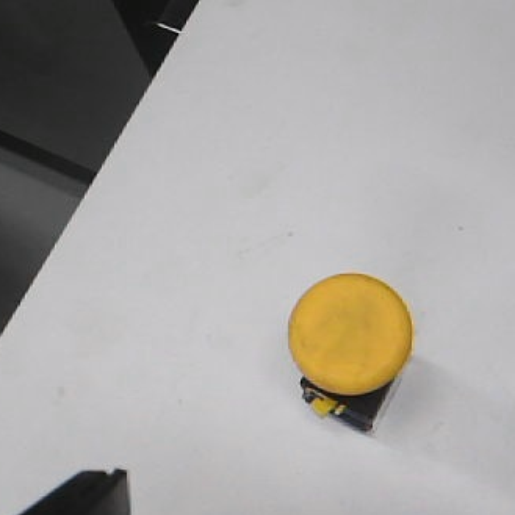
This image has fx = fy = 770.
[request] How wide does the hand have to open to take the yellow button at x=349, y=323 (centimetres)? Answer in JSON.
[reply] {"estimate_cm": 3.8}
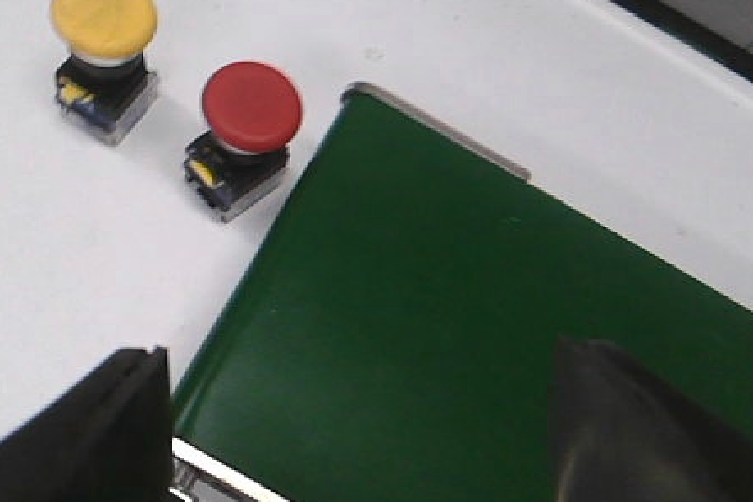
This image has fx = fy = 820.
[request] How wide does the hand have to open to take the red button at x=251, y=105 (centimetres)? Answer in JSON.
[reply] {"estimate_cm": 3.6}
